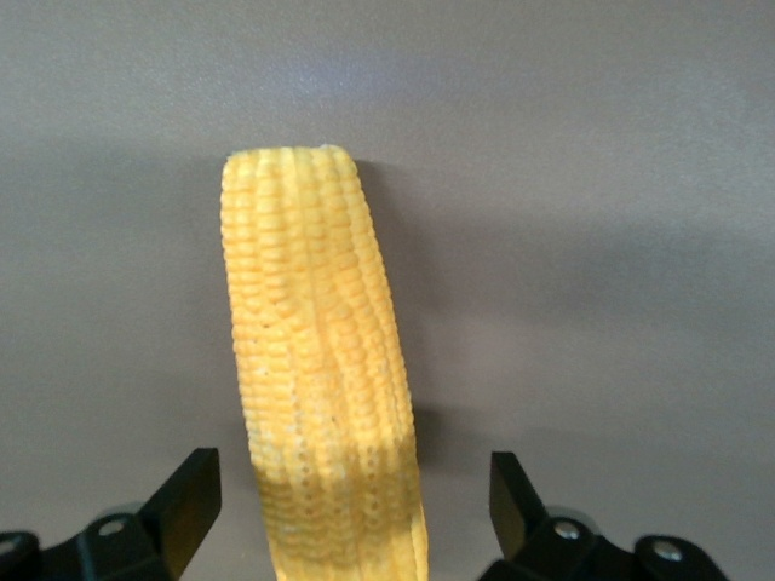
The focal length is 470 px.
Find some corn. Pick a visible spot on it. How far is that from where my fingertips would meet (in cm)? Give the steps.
Where the fingertips would meet: pixel (359, 462), depth: about 16.4 cm
Corn: pixel (317, 352), depth: about 11.6 cm
Ahead = object depth - fingertip depth = 11.6 - 16.4 = -4.8 cm
Right of the fingertips: about -0.7 cm
Down from the fingertips: about -4.5 cm
Distance = sqrt(ahead^2 + right^2 + down^2) = sqrt((-4.8)^2 + (-0.7)^2 + (-4.5)^2) = 6.6 cm
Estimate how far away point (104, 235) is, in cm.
15.8
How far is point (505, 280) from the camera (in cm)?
15.5
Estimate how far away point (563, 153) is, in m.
0.145
